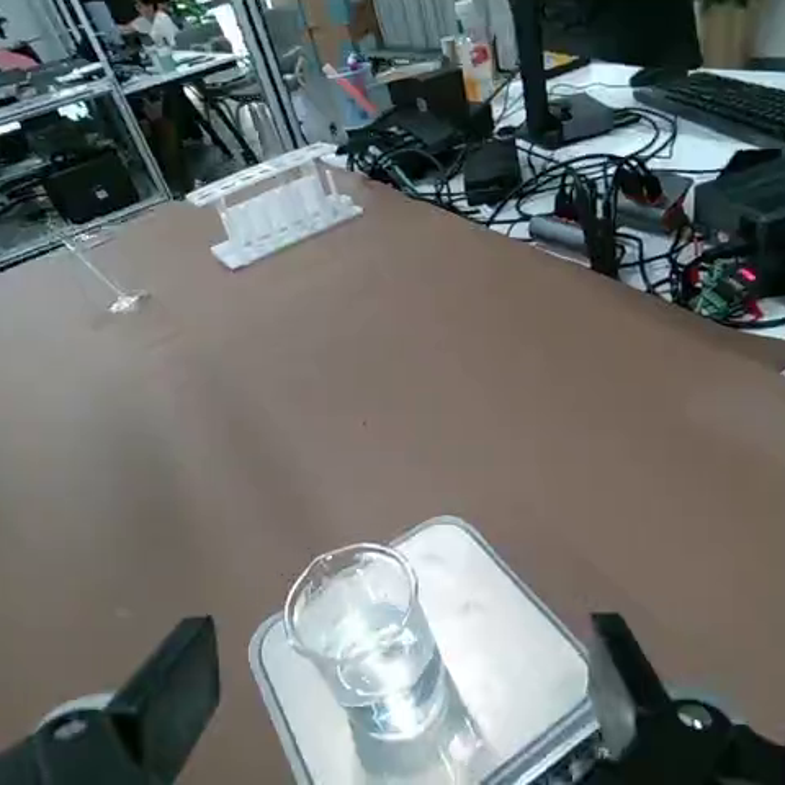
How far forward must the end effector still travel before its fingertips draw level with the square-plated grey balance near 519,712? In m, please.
0.121 m more.
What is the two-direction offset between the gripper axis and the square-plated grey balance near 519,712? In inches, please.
Go 1.7 in right and 4.1 in down.
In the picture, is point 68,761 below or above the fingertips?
Point 68,761 appears below the fingertips in the picture.
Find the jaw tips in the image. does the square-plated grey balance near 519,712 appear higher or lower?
In the image, the square-plated grey balance near 519,712 appears lower than the jaw tips.
